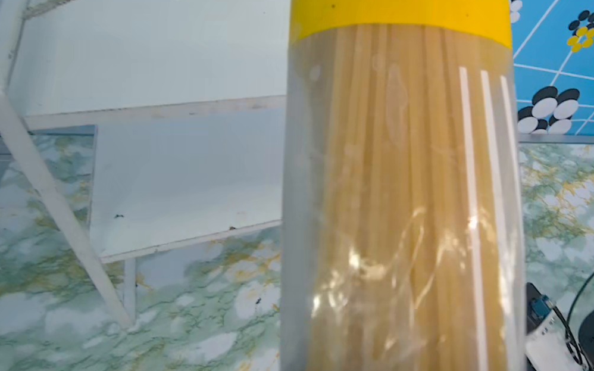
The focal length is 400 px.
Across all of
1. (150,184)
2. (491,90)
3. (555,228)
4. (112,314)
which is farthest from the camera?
(555,228)

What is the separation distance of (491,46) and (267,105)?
233mm

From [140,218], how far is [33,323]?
0.677ft

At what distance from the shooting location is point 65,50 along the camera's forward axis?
0.30 meters

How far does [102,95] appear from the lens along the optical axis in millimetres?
285

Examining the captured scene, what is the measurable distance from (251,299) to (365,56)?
52.0 centimetres

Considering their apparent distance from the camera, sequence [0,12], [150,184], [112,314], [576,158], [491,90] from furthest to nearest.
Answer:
[576,158]
[112,314]
[150,184]
[0,12]
[491,90]

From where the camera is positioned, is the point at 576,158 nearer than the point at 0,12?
No

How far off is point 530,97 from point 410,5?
0.78m

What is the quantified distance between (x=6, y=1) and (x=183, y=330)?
374mm

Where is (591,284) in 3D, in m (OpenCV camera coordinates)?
(0.484, 0.160, 0.589)

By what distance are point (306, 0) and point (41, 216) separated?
61.6cm

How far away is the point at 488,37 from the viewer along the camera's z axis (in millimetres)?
78

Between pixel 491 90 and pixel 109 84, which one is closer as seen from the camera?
pixel 491 90

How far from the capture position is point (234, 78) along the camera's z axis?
0.994 ft

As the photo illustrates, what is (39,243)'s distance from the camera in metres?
0.60

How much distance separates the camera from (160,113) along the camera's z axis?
0.945 ft

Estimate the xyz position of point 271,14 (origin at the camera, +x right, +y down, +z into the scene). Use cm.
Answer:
(-2.0, -14.0, 34.9)

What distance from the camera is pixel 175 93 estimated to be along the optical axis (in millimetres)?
290

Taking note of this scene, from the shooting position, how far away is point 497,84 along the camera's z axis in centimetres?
7.6

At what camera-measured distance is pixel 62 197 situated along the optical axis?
336 mm

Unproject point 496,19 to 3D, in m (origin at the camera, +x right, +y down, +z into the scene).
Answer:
(0.045, -0.035, 0.080)

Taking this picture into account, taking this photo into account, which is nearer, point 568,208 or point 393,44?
point 393,44
